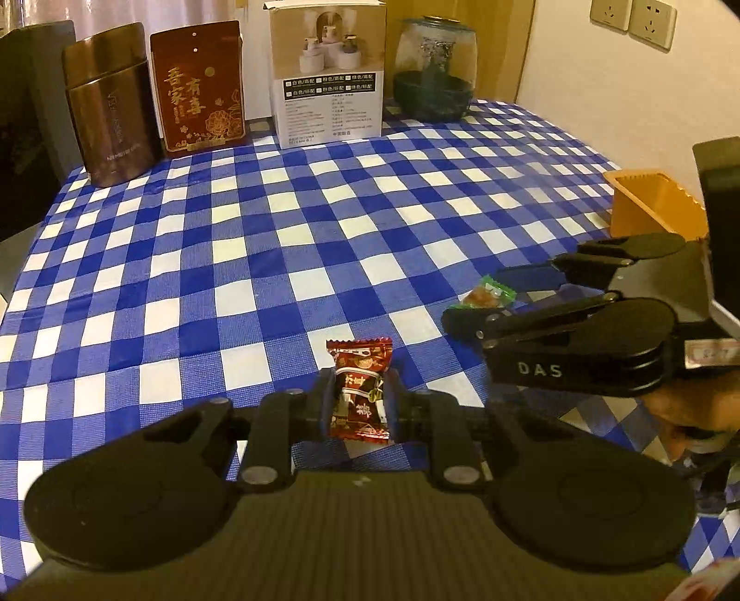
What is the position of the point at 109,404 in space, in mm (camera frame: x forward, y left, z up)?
(162, 153, -68)

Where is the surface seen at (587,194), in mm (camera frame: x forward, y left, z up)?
(369, -298, 128)

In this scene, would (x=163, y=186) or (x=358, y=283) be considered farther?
(x=163, y=186)

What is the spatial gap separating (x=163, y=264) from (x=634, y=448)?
1.219 ft

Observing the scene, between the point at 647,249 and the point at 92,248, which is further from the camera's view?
the point at 92,248

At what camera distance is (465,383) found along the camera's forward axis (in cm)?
19.5

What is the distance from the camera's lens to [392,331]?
0.219m

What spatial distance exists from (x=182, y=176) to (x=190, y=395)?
0.902ft

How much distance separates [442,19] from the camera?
0.368 metres

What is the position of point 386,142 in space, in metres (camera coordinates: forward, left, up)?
(0.410, -0.034, 0.190)

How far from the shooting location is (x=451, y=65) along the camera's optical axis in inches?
15.84

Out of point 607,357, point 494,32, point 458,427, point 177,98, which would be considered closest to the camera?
point 458,427

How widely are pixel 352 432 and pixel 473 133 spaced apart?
47.2 centimetres

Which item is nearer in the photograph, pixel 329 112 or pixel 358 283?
pixel 358 283

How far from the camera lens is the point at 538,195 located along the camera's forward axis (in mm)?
350

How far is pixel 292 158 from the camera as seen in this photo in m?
0.374

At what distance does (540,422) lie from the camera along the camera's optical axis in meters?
0.077

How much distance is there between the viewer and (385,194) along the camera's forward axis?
0.327 meters

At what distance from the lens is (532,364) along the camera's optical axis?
12.9cm

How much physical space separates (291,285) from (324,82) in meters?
0.264

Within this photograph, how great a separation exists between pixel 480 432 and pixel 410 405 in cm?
2.5

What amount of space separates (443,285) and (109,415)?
0.244 m

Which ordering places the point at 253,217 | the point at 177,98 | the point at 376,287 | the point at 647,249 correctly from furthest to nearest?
the point at 177,98, the point at 253,217, the point at 376,287, the point at 647,249
